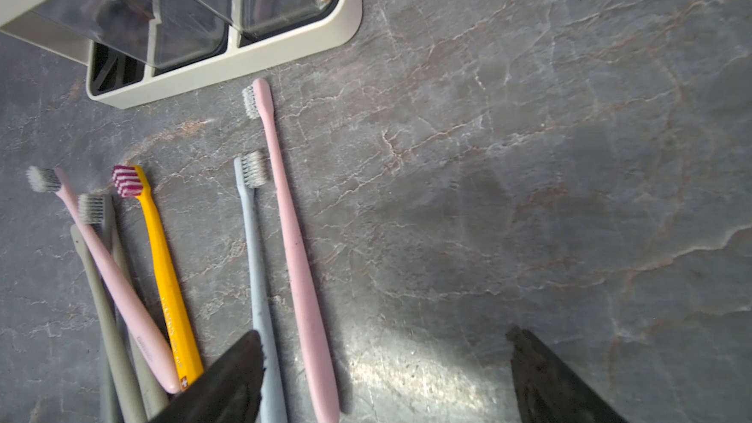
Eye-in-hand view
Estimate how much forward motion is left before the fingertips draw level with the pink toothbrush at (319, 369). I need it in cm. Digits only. 2.5
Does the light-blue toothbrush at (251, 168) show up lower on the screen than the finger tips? No
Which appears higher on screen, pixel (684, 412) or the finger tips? The finger tips
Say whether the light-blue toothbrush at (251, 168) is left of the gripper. Yes
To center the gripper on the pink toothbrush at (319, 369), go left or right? left
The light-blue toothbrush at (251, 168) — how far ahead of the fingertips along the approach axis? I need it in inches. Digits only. 3.8
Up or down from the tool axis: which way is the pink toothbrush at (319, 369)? down
